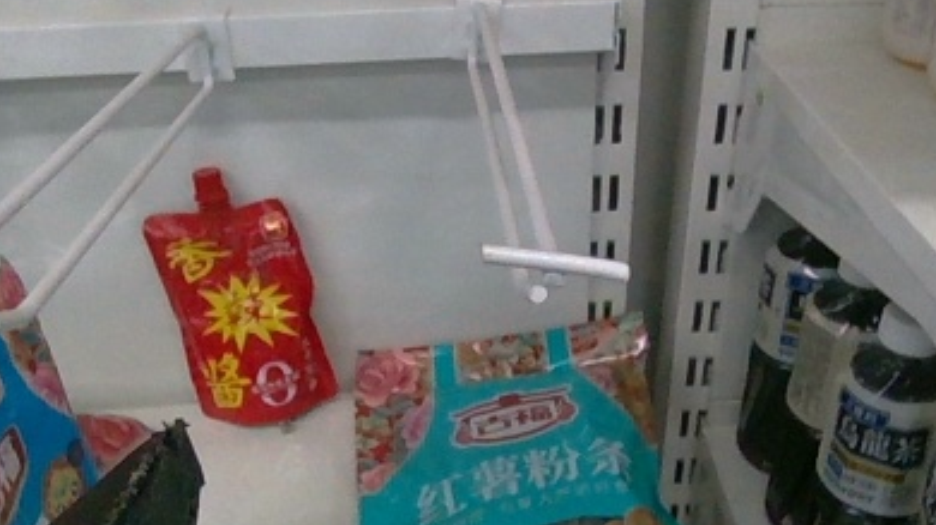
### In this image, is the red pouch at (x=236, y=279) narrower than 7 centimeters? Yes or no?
No.

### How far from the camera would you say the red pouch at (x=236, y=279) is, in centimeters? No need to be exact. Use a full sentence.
The camera is separated from the red pouch at (x=236, y=279) by 61 centimeters.

